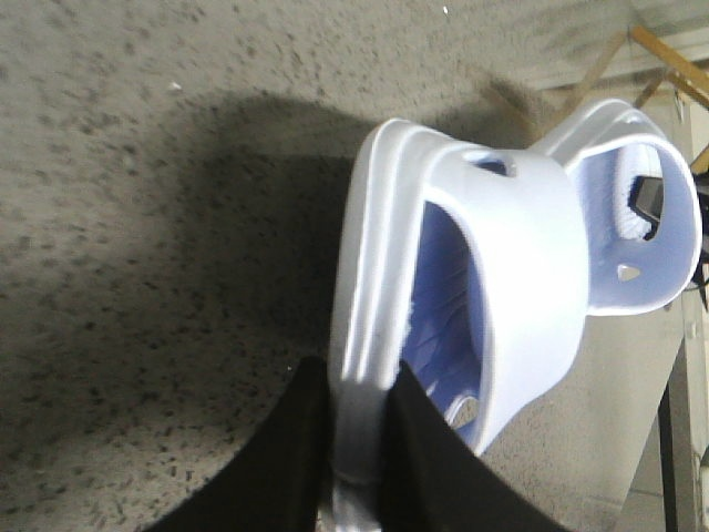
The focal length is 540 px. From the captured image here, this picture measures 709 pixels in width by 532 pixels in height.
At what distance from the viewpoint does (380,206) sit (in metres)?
0.112

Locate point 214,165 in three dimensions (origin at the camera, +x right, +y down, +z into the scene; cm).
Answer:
(-4.1, -2.3, 15.8)

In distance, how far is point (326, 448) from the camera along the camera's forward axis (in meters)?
0.095

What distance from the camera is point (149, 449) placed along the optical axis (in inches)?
5.46

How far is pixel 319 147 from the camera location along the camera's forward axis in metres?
0.198

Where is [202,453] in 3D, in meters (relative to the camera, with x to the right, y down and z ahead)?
(-0.042, 0.058, 0.152)

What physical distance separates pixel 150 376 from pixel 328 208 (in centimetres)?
8.8

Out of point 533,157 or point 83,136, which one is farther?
point 533,157

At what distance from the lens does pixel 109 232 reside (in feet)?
0.433

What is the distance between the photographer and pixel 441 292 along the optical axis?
0.173m

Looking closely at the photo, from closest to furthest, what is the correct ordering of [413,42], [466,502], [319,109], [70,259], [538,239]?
[466,502]
[70,259]
[538,239]
[319,109]
[413,42]

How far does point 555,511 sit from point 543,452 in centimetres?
6.0

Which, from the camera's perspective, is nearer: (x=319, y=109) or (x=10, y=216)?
(x=10, y=216)

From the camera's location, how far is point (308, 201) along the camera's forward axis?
0.192 metres

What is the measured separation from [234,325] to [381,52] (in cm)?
13.8

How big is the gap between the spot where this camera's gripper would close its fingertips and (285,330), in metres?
0.068

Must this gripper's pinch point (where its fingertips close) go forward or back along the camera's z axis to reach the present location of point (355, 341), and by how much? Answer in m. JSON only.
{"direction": "back", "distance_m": 0.018}

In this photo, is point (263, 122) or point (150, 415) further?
point (263, 122)

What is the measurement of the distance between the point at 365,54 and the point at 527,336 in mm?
139

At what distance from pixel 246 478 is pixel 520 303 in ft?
0.284

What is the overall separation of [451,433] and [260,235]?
0.338ft

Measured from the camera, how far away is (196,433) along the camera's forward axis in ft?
0.494

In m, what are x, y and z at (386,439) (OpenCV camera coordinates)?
(0.006, 0.035, 0.098)

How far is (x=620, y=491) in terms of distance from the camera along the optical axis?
64.3 cm

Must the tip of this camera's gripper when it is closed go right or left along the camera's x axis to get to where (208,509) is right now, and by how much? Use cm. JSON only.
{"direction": "left", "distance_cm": 1.6}

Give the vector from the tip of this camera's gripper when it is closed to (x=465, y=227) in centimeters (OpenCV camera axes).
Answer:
(2.6, -3.7, 1.0)

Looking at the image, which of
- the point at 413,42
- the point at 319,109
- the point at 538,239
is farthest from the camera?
the point at 413,42
